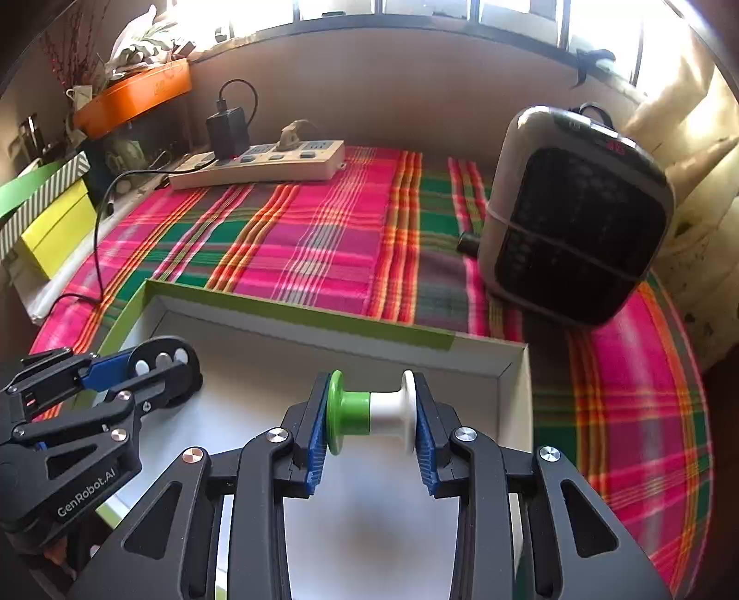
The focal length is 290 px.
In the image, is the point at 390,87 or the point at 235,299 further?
the point at 390,87

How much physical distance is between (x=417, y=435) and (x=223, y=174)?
0.362 meters

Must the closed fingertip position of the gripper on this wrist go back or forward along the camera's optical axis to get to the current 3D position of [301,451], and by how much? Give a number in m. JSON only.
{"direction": "back", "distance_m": 0.059}

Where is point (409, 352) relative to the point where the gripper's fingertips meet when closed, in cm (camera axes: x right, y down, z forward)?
(2.0, -1.5, 1.3)

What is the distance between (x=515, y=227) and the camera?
0.138 meters

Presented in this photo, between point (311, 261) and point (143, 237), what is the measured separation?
0.749 feet

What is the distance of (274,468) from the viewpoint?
0.216 feet

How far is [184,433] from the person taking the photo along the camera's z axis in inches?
4.97

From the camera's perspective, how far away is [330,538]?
0.099 m

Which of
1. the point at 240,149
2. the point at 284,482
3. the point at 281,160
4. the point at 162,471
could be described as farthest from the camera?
the point at 240,149

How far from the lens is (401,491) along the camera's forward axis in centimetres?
11.4

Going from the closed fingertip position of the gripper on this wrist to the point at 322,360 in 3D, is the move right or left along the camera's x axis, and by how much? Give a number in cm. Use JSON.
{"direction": "left", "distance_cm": 2.6}

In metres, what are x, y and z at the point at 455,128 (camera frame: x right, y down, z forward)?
(0.133, -0.273, 0.350)

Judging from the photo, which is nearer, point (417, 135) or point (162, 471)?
point (162, 471)

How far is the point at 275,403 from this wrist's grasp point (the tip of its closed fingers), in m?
0.054

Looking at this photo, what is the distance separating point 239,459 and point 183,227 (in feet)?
0.925

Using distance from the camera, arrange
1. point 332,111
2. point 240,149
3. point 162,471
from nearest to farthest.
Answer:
point 162,471 < point 240,149 < point 332,111

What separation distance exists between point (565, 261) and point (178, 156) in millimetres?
634

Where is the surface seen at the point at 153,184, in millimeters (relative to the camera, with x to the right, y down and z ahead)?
(-381, -222, 362)

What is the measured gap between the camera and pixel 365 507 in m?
0.109

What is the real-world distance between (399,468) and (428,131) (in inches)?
17.11

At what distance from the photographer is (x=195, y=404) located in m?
0.138

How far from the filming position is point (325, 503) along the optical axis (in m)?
0.110

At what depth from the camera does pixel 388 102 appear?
34.8 centimetres

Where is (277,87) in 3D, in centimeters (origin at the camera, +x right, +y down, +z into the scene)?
(-15.2, -37.6, 35.5)

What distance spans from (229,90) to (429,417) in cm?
58.4

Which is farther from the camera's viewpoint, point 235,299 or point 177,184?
point 177,184
